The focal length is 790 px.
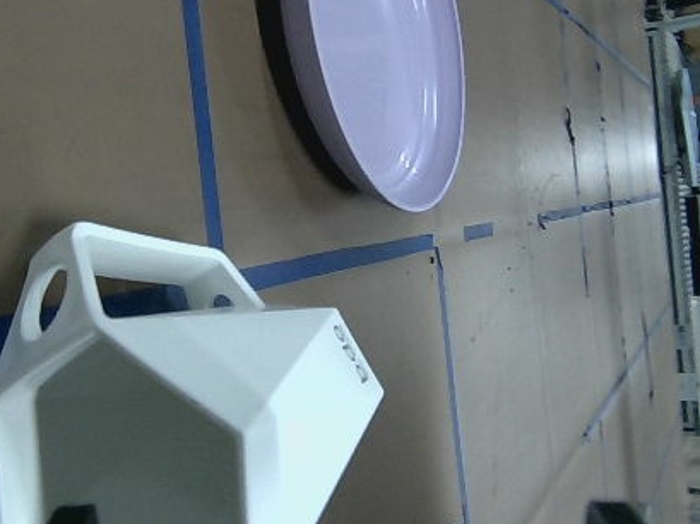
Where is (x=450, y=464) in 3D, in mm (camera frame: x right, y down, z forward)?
(62, 126, 505)

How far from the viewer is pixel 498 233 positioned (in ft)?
2.086

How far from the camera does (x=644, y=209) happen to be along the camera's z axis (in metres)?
1.523

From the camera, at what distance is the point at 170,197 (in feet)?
0.891

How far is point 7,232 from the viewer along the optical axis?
0.208 meters

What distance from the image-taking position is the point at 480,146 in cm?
60.8

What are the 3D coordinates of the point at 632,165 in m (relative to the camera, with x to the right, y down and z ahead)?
(0.490, -0.170, 1.418)

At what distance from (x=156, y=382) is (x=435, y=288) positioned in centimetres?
34.0

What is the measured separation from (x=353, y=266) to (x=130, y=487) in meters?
0.227

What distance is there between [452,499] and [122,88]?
0.351m

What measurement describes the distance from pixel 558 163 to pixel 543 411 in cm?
27.5

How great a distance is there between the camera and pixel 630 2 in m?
1.581

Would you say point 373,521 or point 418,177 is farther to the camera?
point 418,177

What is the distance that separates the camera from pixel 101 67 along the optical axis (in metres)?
0.245

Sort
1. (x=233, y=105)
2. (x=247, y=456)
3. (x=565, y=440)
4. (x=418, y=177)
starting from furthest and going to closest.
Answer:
(x=565, y=440) → (x=418, y=177) → (x=233, y=105) → (x=247, y=456)

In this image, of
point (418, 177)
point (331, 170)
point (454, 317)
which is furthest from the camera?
point (454, 317)

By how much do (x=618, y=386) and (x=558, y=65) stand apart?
1.505ft

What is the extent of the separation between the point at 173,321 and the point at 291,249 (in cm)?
14.8

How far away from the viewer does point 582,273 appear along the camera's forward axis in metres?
0.930

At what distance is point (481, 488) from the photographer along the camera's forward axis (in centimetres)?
55.7

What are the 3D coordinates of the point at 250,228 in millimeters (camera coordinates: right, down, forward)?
(-40, -13, 317)

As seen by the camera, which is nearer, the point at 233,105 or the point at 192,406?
the point at 192,406
